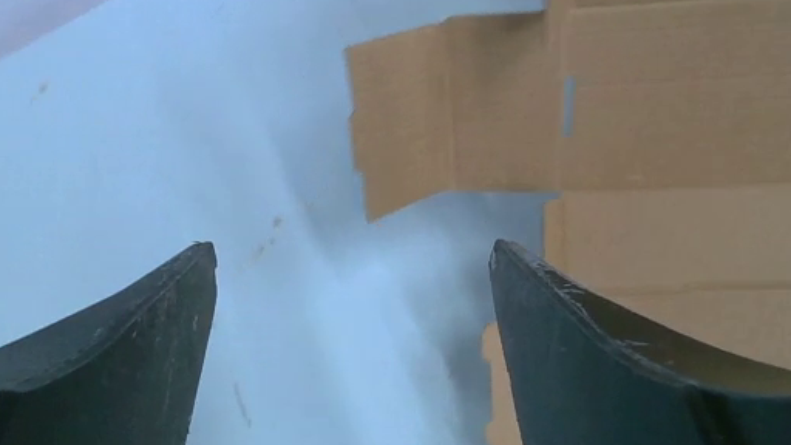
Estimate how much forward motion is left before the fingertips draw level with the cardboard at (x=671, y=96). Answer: About 117 millimeters, forward only.
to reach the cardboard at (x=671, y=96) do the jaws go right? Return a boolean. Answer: true
